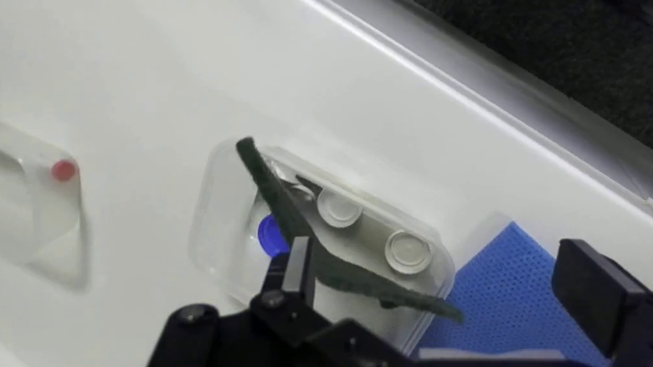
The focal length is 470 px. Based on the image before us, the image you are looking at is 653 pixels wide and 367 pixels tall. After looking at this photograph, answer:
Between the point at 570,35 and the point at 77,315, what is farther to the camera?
the point at 570,35

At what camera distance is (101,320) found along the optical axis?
0.52 m

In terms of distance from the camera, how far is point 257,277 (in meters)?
0.41

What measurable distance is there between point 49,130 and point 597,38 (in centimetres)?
104.4

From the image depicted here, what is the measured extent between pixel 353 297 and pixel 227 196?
13.2 centimetres

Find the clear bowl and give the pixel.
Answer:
(214,225)

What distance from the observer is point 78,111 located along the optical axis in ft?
1.43

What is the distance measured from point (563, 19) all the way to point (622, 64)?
6.29 inches

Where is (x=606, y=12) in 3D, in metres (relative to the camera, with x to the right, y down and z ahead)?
(0.598, -0.365, 0.990)

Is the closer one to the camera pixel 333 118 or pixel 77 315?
pixel 333 118

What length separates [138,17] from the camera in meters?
0.38

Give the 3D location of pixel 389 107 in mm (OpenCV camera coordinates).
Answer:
(42, -50, 312)

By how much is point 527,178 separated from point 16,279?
56.5cm

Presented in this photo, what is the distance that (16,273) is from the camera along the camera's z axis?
21.97 inches

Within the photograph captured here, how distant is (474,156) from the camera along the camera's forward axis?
0.973 feet

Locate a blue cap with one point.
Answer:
(271,235)

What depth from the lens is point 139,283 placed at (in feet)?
1.56

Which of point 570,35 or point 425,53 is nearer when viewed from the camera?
point 425,53

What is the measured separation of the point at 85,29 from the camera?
0.40 metres
